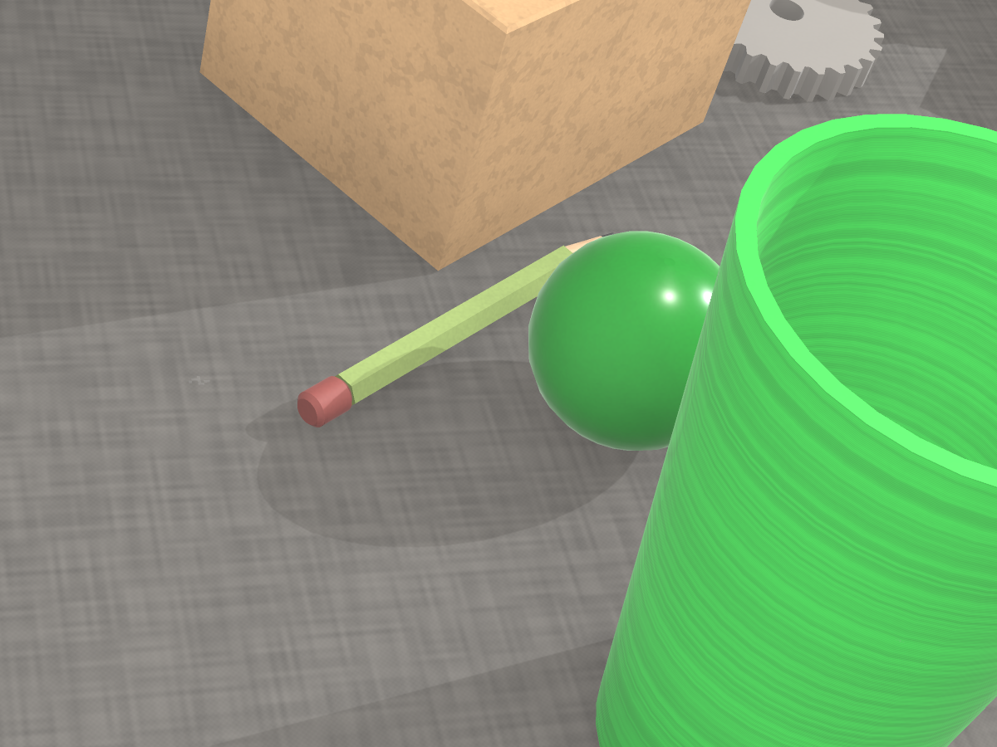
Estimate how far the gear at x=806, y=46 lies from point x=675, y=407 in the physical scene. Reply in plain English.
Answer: Close to 159 millimeters.
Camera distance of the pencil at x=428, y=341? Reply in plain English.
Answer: It's 383 millimeters away.
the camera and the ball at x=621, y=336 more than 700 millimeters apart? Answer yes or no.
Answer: no
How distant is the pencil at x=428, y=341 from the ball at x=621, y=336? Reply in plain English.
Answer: approx 46 millimeters
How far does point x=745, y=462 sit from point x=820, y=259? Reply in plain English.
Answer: My estimate is 50 millimeters.
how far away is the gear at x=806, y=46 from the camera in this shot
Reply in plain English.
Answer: I'd say 484 millimeters.
